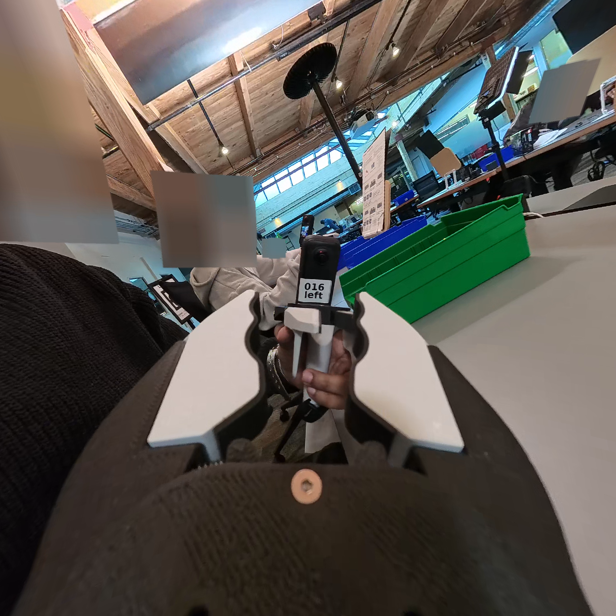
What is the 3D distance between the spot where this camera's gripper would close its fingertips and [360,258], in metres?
0.79

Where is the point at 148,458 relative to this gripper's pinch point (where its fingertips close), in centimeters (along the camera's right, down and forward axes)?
(-3.6, 4.1, -8.8)

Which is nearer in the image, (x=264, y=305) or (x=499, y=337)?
(x=499, y=337)

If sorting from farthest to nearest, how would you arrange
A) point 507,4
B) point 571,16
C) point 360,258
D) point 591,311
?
point 507,4 > point 571,16 > point 360,258 > point 591,311

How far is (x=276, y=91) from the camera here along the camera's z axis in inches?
168.01

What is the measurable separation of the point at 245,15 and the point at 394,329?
283.4cm

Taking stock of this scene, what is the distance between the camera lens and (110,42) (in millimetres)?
1805

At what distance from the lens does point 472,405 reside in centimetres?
7.2

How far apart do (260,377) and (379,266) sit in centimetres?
56.7

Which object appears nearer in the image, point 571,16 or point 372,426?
point 372,426

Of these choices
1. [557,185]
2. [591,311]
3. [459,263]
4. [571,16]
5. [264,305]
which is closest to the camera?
[591,311]

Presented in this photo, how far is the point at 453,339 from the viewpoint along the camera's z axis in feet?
1.11

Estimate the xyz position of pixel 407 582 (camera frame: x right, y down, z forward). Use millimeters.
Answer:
(15, 42, 40)

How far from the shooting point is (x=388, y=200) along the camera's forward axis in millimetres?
1182

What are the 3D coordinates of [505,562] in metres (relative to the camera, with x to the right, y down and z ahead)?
(0.032, 0.041, 0.042)

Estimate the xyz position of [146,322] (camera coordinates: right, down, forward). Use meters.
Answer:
(-0.225, 0.020, 0.360)

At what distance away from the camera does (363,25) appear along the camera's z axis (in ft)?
13.10

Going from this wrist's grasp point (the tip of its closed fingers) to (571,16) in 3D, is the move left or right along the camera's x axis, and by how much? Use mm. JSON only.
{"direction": "right", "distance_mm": 1314}

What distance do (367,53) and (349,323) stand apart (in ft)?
20.75

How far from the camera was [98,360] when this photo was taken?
0.25 meters

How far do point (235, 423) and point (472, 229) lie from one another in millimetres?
456

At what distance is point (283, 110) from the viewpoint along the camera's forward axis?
16.017ft

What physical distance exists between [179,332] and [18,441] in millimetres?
256

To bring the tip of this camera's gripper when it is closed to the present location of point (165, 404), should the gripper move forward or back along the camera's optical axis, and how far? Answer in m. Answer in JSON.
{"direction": "back", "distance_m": 0.076}

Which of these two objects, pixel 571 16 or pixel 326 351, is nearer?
pixel 326 351

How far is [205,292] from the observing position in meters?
1.07

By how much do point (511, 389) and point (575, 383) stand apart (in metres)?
0.04
